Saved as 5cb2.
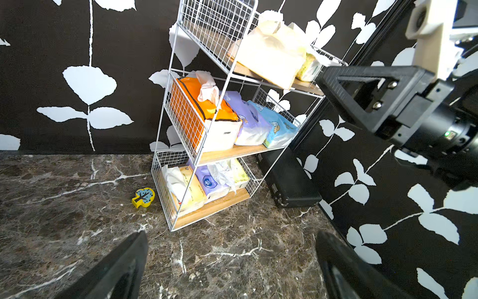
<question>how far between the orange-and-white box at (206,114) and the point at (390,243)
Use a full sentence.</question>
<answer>distance from the orange-and-white box at (206,114) to the point at (390,243) is roughly 32.5 inches</answer>
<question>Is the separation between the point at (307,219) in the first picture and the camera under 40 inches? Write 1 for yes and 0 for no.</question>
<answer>1</answer>
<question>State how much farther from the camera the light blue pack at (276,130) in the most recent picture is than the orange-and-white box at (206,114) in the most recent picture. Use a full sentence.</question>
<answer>The front-to-back separation from the orange-and-white box at (206,114) in the most recent picture back to the light blue pack at (276,130) in the most recent picture is 5.2 inches.</answer>
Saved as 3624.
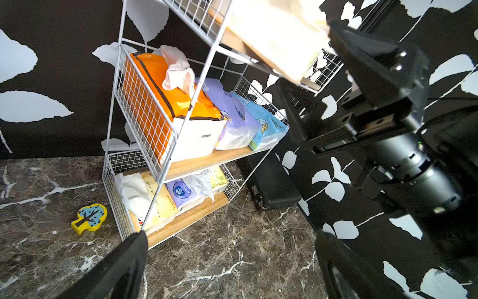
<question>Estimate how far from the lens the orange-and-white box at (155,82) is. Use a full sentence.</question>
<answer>The z-distance from the camera to the orange-and-white box at (155,82) is 8.5 inches.</answer>
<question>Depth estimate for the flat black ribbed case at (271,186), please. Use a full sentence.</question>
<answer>Relative to the camera, the flat black ribbed case at (271,186) sits at a depth of 25.1 inches.</answer>
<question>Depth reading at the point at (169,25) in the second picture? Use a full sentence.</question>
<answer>Measured from the camera, the point at (169,25) in the second picture is 13.8 inches away.</answer>
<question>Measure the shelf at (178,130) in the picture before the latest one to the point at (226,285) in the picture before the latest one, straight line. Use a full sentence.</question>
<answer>From the shelf at (178,130) in the picture before the latest one to the point at (226,285) in the picture before the latest one it is 14.4 inches.</answer>
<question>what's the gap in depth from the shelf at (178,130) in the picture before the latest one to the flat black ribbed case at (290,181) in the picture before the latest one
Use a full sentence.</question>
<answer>The extra depth of the flat black ribbed case at (290,181) in the picture before the latest one over the shelf at (178,130) in the picture before the latest one is 13.4 inches.</answer>
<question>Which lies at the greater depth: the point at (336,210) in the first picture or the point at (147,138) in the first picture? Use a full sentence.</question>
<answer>Comparing the point at (336,210) in the first picture with the point at (147,138) in the first picture, the object at greater depth is the point at (336,210) in the first picture.</answer>
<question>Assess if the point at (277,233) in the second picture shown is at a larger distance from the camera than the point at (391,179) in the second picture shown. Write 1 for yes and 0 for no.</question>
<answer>1</answer>
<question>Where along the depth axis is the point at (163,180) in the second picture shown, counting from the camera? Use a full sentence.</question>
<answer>The camera is separated from the point at (163,180) in the second picture shown by 8.3 inches.</answer>
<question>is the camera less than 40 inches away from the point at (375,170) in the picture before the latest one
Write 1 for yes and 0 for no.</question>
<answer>1</answer>
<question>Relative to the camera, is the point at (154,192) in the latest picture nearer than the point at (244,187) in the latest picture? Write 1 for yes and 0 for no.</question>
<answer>1</answer>
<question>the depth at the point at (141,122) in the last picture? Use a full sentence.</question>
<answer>The camera's distance to the point at (141,122) in the last picture comes out to 9.5 inches.</answer>
